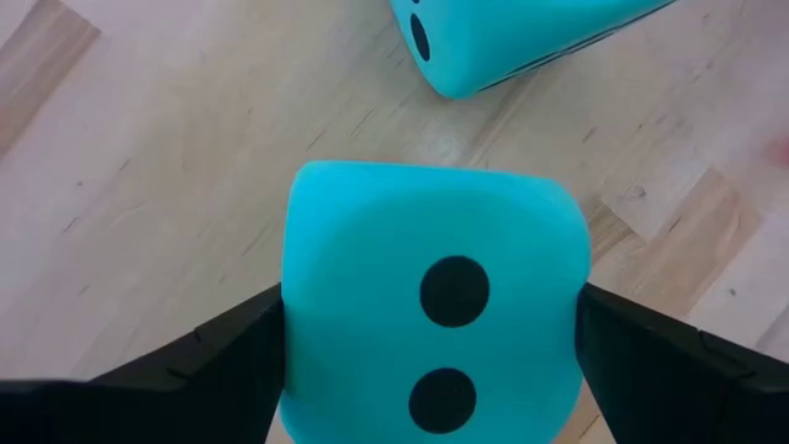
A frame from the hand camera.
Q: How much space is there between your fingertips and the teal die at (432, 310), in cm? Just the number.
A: 1.8
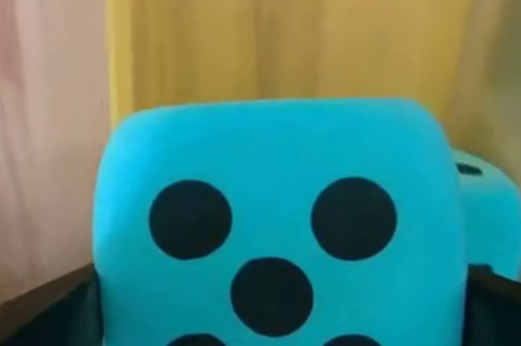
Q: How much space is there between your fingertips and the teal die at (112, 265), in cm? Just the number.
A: 3.9
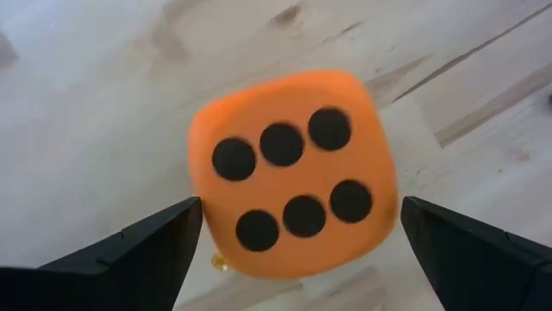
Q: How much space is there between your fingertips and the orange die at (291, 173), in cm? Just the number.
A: 1.5
